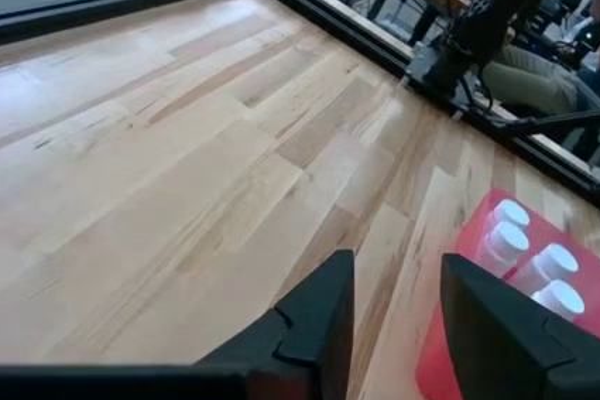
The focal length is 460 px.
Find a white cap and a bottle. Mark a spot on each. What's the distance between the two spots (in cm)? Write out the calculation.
White cap: at (558, 263), depth ~ 44.6 cm
Bottle: at (501, 248), depth ~ 43.3 cm
Difference across the image ~ 6.2 cm
Depth difference = 44.6 - 43.3 = 1.3 cm
Straight-line distance = sqrt(difference across the image**2 + depth difference**2) = sqrt(6.2**2 + 1.3**2) = 6.3 cm
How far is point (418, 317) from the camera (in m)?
0.40
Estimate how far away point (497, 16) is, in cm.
67.4
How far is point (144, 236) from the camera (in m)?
0.33
